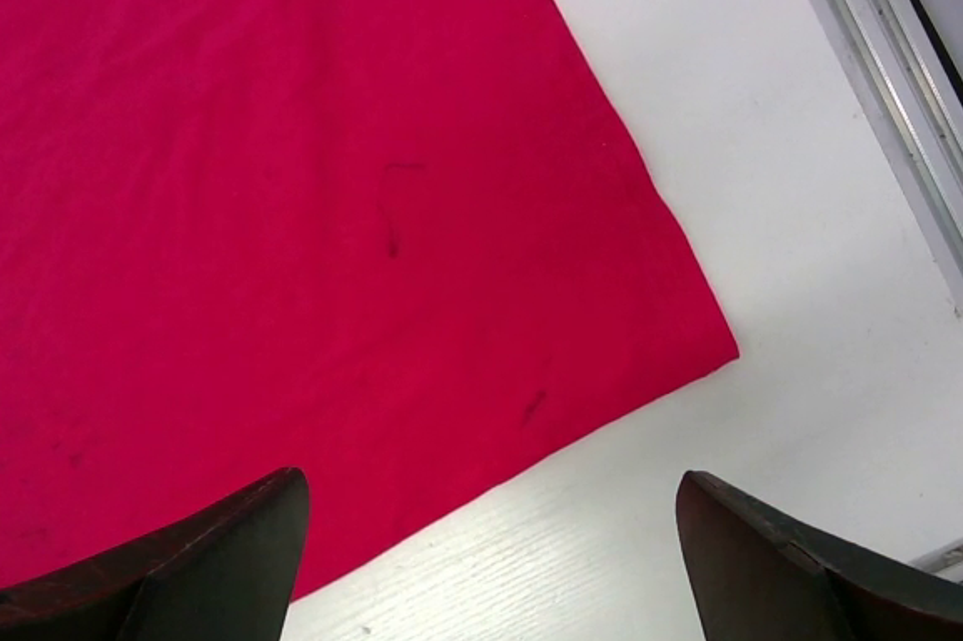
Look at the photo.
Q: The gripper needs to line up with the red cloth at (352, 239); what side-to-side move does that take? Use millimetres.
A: Around 74 millimetres left.
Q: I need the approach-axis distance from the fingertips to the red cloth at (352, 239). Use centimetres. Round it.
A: It's 22 centimetres.
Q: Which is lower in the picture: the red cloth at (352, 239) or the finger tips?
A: The finger tips are lower in the picture.
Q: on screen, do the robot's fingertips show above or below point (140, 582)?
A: The robot's fingertips appear above point (140, 582) in the image.
